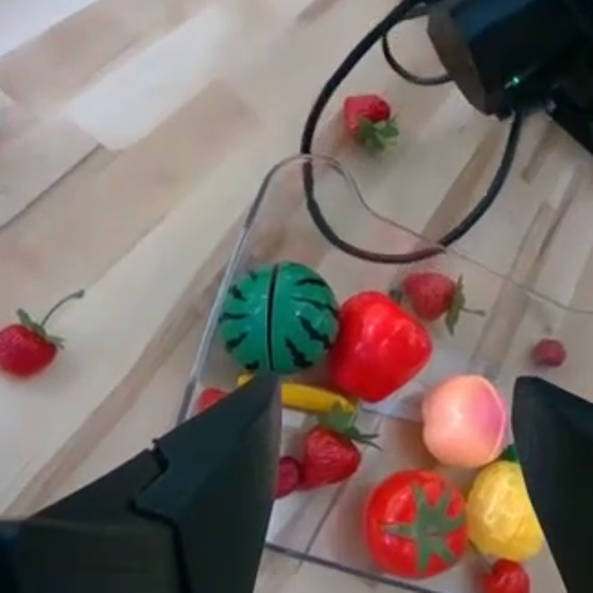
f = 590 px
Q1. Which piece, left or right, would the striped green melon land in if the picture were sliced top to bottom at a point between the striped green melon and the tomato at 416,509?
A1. Left

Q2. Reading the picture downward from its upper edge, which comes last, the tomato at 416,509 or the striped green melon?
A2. The tomato

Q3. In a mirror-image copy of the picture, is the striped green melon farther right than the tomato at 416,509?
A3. Yes

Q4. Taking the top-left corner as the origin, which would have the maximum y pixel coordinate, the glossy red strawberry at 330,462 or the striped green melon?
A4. The glossy red strawberry

